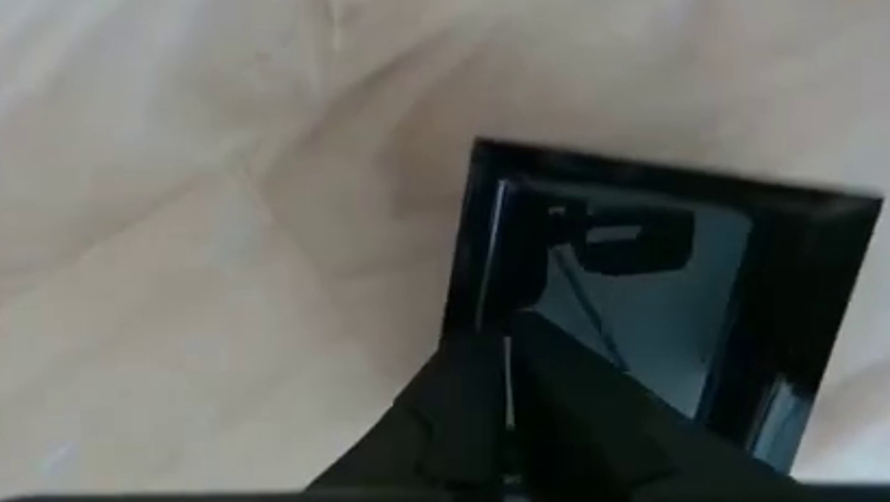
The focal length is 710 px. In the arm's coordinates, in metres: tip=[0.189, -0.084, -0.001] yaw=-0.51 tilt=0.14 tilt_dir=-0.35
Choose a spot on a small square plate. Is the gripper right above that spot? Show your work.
Small square plate: pixel (665, 283)
Where the gripper would land: (486, 310)
Gap right in the image ≈ 0.030 m
Gap up in the image ≈ 0.004 m
Image right, in the arm's axes = (cos(yaw), sin(yaw)) = (cos(-0.51), sin(-0.51)) = (0.873, -0.488)
Image up, in the arm's axes = (-sin(yaw), cos(yaw)) = (0.488, 0.873)
Move = gap right × image right + gap up × image up = 0.030 × (0.873, -0.488) + 0.004 × (0.488, 0.873) = (0.028, -0.011) m
Target = tip + move = (0.189, -0.084) + (0.028, -0.011) = (0.217, -0.095) m
Length of the move = √(0.028² + (-0.011)²) = 0.030 m
Lined up (within 0.02 m)? 0.030 ≥ 0.02, so no
